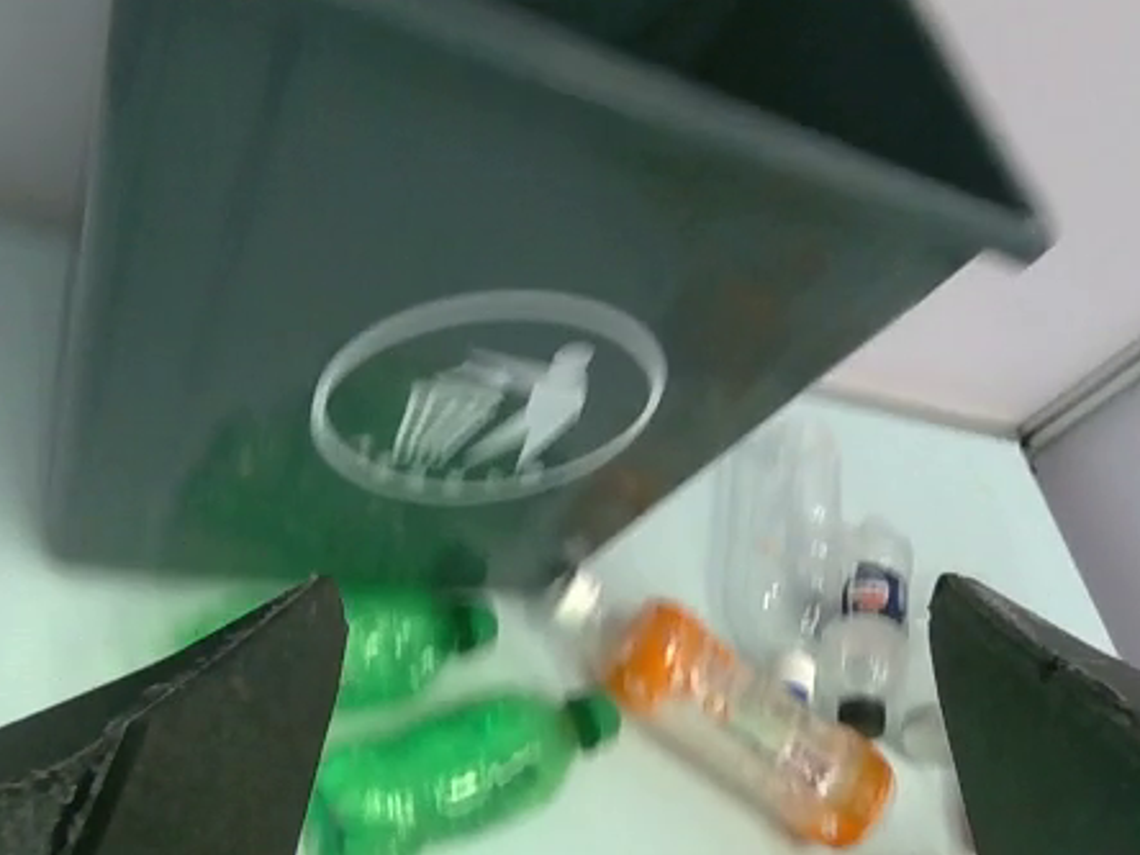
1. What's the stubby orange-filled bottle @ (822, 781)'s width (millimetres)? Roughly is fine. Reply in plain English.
Approximately 59 millimetres.
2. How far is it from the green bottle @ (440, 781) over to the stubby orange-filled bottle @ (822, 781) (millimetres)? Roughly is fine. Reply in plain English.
approx 220 millimetres
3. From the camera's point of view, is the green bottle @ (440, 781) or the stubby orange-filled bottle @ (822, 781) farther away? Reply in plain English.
That's the stubby orange-filled bottle.
